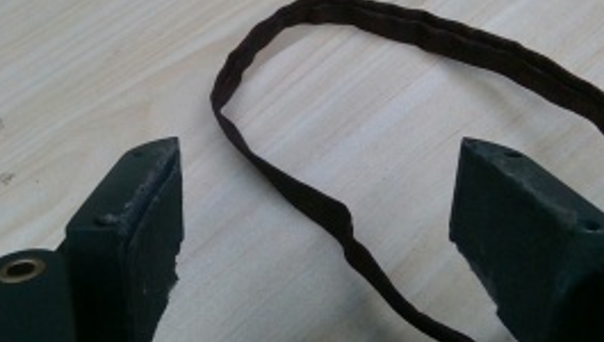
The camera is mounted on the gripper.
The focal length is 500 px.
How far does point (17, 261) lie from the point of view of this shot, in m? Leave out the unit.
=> 0.068
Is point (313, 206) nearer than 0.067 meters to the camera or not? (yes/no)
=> no
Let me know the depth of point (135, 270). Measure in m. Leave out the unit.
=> 0.073
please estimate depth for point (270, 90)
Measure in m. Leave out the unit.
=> 0.188
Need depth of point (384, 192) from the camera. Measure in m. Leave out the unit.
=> 0.166
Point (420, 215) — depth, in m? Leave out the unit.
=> 0.162
